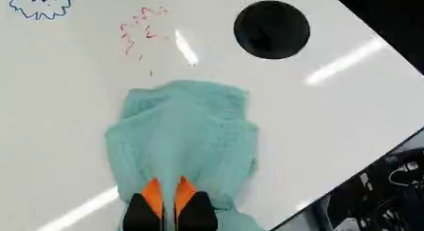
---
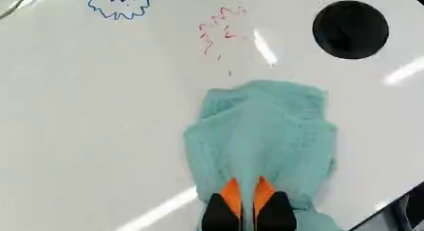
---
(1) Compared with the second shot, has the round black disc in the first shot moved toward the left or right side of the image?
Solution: left
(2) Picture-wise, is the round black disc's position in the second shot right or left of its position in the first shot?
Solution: right
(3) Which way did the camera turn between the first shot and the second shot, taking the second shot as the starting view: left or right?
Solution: right
